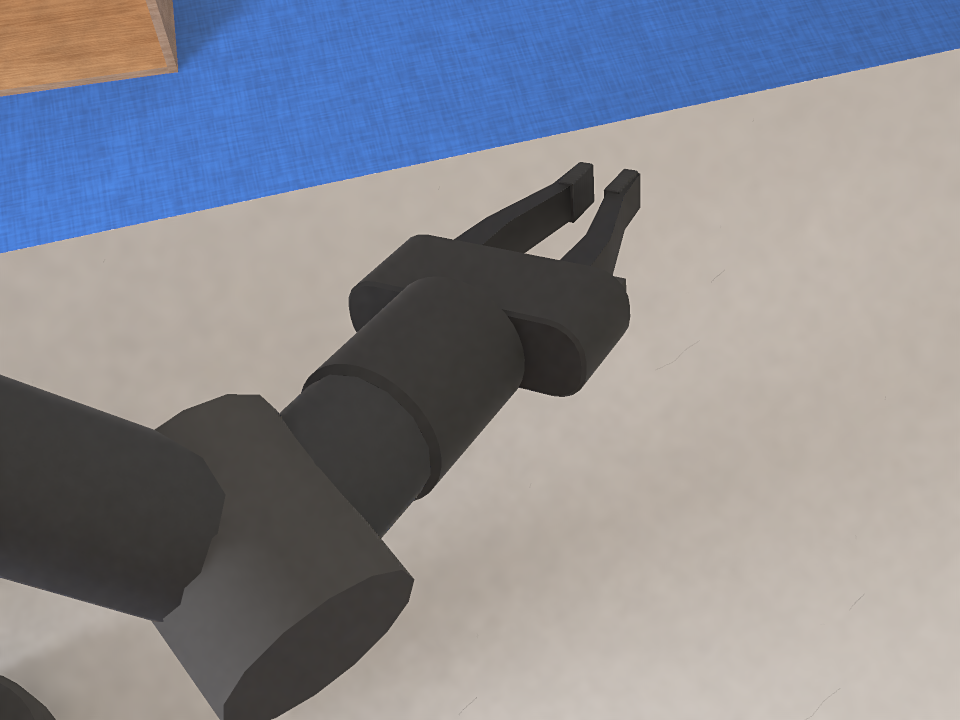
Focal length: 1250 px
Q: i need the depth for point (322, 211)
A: Depth: 81.0 cm.
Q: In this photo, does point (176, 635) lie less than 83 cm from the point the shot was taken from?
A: yep
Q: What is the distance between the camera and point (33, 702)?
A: Estimated at 62.5 cm.
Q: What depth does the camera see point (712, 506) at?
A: Around 70.8 cm.
